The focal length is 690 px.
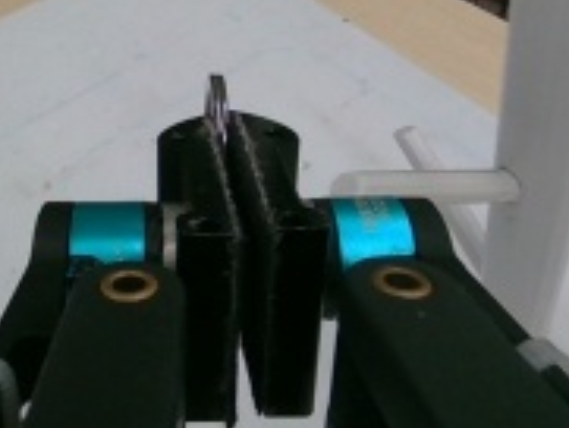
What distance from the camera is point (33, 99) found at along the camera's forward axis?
420mm

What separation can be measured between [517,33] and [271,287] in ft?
0.27

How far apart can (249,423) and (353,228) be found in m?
0.21

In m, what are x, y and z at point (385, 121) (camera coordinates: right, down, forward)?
(0.051, -0.050, 0.374)

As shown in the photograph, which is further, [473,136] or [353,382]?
[473,136]

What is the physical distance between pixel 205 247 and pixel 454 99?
1.039ft

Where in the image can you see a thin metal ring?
(215,102)

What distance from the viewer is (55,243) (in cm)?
8.4

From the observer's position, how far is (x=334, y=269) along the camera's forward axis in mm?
87

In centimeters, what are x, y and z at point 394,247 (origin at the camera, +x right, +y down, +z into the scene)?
(1.3, 0.4, 8.8)

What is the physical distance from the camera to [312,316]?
8.6cm

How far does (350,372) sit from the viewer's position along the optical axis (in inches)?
3.05

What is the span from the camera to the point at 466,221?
0.32 meters

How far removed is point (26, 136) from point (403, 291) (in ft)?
1.21

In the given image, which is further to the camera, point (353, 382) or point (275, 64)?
point (275, 64)

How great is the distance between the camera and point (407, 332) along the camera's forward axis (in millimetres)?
67

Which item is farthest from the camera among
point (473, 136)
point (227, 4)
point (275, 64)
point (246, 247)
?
point (227, 4)

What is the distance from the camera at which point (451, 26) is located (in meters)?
0.44
